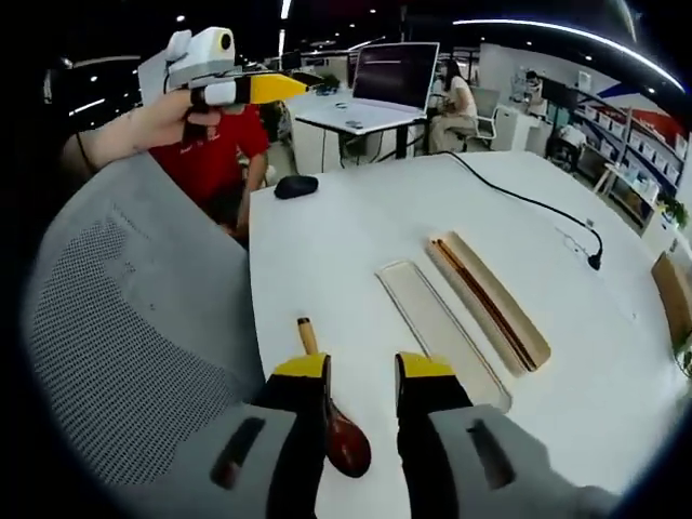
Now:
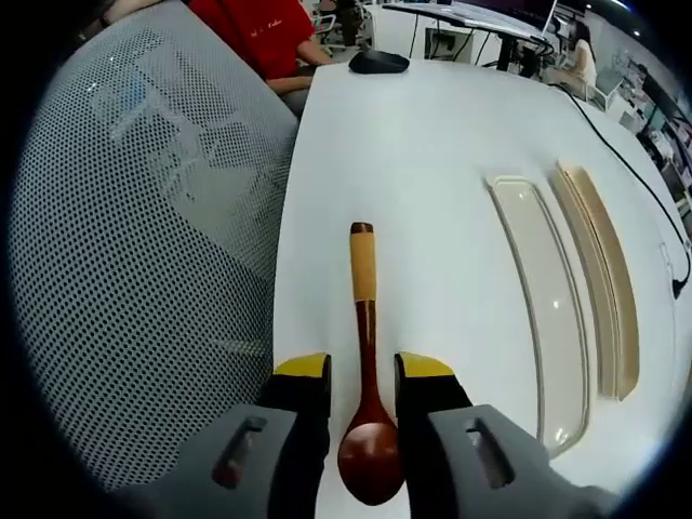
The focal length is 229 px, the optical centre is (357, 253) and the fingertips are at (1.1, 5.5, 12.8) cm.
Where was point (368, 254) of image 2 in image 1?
[308, 335]
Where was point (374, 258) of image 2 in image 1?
[312, 337]
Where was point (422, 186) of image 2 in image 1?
[334, 287]
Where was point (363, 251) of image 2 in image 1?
[305, 334]
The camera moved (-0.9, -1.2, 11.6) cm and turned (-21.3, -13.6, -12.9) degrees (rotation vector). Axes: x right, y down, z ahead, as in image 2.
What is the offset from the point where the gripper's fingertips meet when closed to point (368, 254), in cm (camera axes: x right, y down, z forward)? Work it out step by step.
Same point in image 1: (308, 335)
Lens distortion: too large to triangulate
Depth ≈ 14.1 cm
Right of the camera = (x − centre x) × depth ÷ focal length = (368 − 357) × 14.1 ÷ 229 = 0.7 cm
Down from the camera = (y − centre y) × depth ÷ focal length = (254 − 253) × 14.1 ÷ 229 = 0.1 cm
From the fingertips = (right, down, depth) − fingertips = (0.7, 0.1, 14.1) − (1.1, 5.5, 12.8) = (-0.4, -5.4, 1.3) cm
Between the fingers? no
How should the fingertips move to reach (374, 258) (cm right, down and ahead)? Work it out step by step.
Same point in image 1: (312, 337)
Lens distortion: too large to triangulate
Depth ≈ 14.3 cm
Right of the camera = (x − centre x) × depth ÷ focal length = (374 − 357) × 14.3 ÷ 229 = 1.1 cm
Down from the camera = (y − centre y) × depth ÷ focal length = (258 − 253) × 14.3 ÷ 229 = 0.3 cm
From the fingertips = (right, down, depth) − fingertips = (1.1, 0.3, 14.3) − (1.1, 5.5, 12.8) = (0.0, -5.2, 1.5) cm
Between the fingers? no
